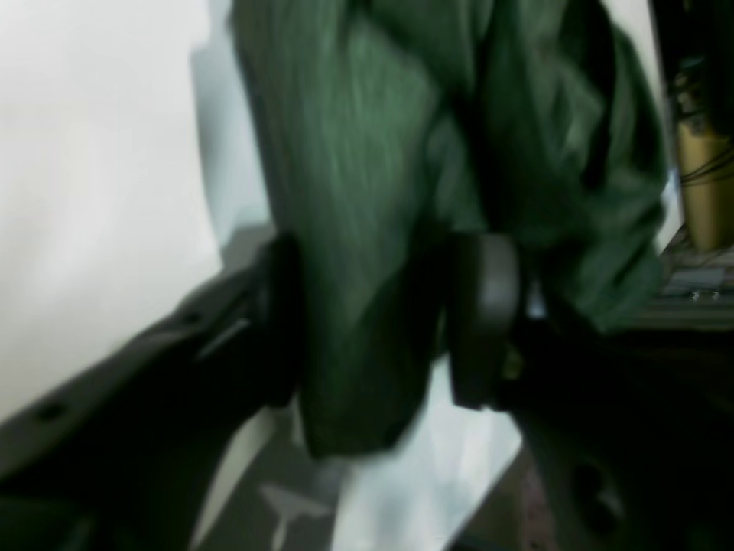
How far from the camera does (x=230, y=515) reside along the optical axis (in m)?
0.10

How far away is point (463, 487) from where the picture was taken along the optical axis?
0.16 m

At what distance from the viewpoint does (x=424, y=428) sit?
14.7 centimetres

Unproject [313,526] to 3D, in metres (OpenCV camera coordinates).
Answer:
(-0.014, 0.069, 0.115)

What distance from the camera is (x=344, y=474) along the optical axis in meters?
0.12

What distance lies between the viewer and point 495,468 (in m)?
0.18

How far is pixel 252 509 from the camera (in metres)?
0.10

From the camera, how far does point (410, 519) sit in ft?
0.46

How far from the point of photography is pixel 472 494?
0.17 metres

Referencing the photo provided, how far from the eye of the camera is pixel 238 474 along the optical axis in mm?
102
